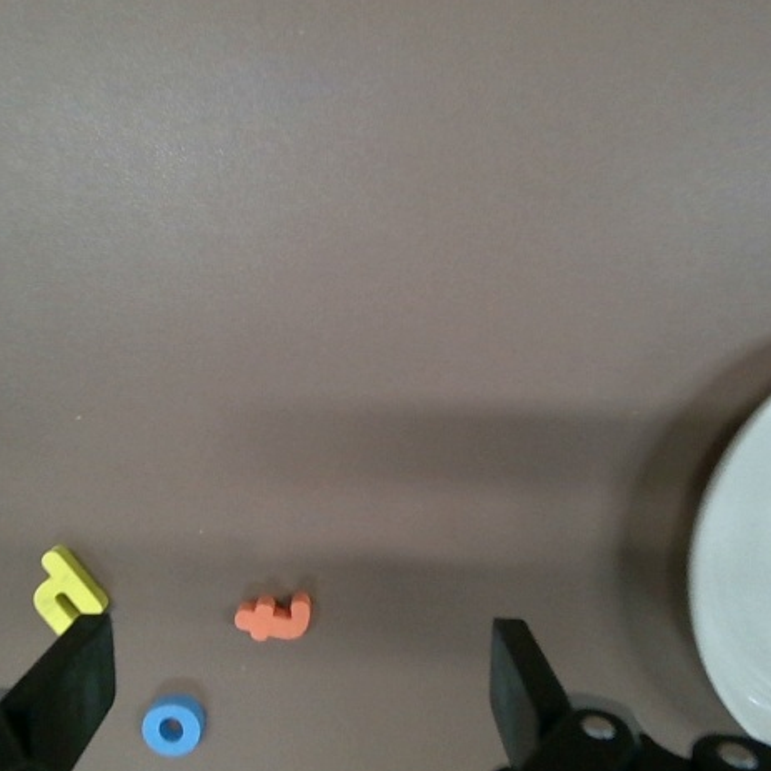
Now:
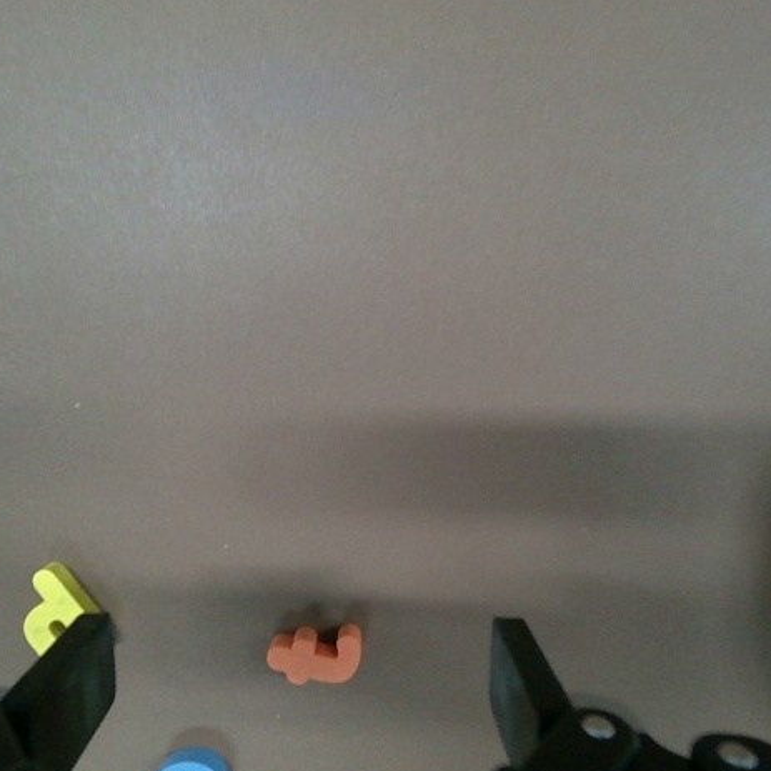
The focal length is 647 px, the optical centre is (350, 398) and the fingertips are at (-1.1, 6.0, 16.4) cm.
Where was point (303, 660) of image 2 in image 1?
[264, 621]
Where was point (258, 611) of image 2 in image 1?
[229, 581]
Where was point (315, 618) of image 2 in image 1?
[274, 587]
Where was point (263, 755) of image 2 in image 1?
[232, 698]
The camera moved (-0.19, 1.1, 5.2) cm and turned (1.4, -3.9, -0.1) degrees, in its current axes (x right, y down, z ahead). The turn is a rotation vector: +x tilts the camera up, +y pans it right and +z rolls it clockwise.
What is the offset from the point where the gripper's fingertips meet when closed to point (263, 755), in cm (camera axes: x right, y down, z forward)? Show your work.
Match in image 1: (232, 698)
Lens distortion: small
Corrected for the turn = (232, 698) rotated by (-1.4, 3.9, 0.1) degrees = (275, 714)
Shift in y = 714 - 755 = -41 px
Pixels from centre = 714 - 398 = 316 px
Depth = (focal length * move down - pixels from centre * move ahead) / shift = (647 * 1.1 - 316 * 5.2) / (-41) = (711.7 - 1643.2) / (-41) = -931.5 / (-41) = 22.7 cm
Right of the camera = (x - centre x) * depth / focal length = (263 - 350) * 22.7 / 647 = -3.1 cm
Down from the camera = (y - centre y) * depth / focal length = (755 - 398) * 22.7 / 647 = 12.5 cm
From the fingertips = (right, down, depth) - fingertips = (-3.1, 12.5, 22.7) - (-1.1, 6.0, 16.4) = (-2.0, 6.5, 6.3) cm
Between the fingers? no
